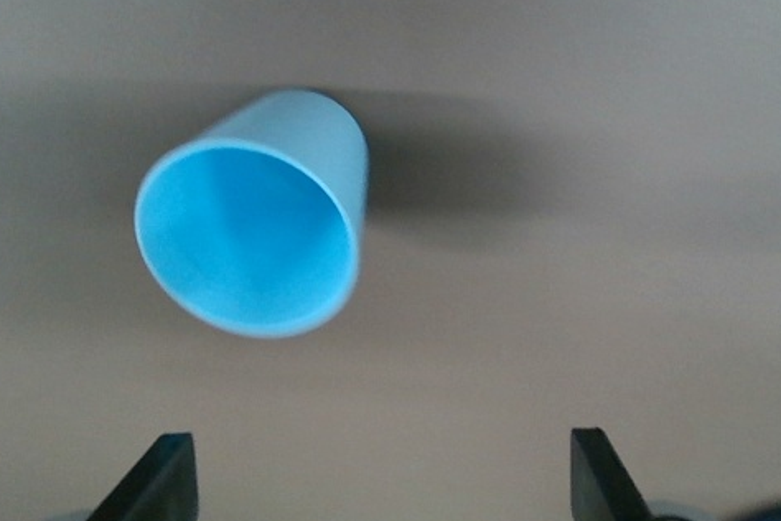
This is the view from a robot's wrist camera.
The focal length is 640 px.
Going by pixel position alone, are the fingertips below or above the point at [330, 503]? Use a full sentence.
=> The fingertips appear above the point at [330, 503] in the image.
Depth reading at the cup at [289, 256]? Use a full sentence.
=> Seen from the camera, the cup at [289, 256] lies at a depth of 0.270 meters.
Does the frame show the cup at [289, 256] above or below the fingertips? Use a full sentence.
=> The cup at [289, 256] appears above the fingertips in the frame.
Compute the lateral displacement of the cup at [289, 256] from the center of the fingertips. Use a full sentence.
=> The left-right offset of the cup at [289, 256] with respect to the end effector is 0.047 meters to the left.
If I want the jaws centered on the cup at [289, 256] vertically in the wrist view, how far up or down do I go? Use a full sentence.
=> The end-effector-frame vertical offset from the gripper line to the cup at [289, 256] comes out to 0.026 meters up.
